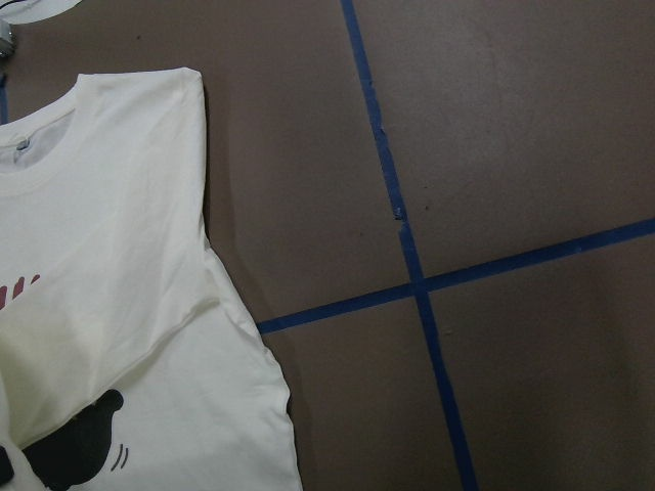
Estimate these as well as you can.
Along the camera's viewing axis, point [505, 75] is 365 mm out.
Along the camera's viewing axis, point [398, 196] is 373 mm out.
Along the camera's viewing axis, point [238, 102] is 437 mm out.
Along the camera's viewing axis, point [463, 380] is 333 mm out.
